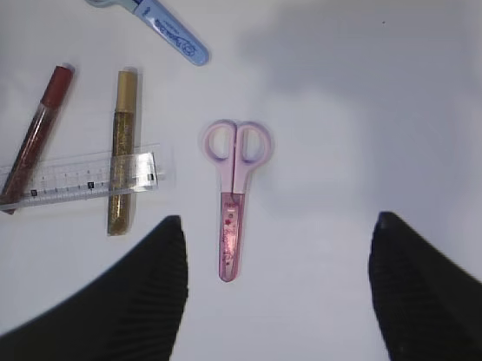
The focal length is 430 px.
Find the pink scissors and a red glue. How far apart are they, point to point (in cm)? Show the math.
Pink scissors: at (233, 196), depth ≈ 32.8 cm
Red glue: at (39, 130), depth ≈ 34.7 cm
Difference in the image plane ≈ 16.6 cm
Depth difference = 34.7 - 32.8 = 1.9 cm
Distance = √(difference in the image plane² + depth difference²) = √(16.6² + 1.9²) = 16.7 cm
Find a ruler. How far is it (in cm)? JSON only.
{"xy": [79, 177], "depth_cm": 34.3}
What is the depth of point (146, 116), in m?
0.343
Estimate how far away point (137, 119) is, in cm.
34.4
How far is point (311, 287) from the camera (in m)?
0.326
